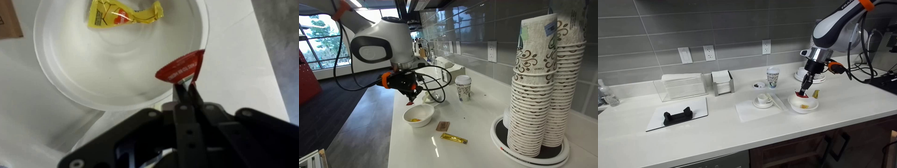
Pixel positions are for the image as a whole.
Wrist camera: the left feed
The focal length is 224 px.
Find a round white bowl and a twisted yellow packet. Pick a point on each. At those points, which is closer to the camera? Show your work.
Round white bowl: at (114, 57), depth ≈ 26.1 cm
Twisted yellow packet: at (123, 15), depth ≈ 21.9 cm
Depths: 21.9 < 26.1
Closer: twisted yellow packet
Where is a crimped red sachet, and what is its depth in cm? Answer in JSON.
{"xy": [178, 70], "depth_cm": 15.8}
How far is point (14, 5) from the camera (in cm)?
20.8
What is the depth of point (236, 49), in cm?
30.0
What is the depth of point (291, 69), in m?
1.60
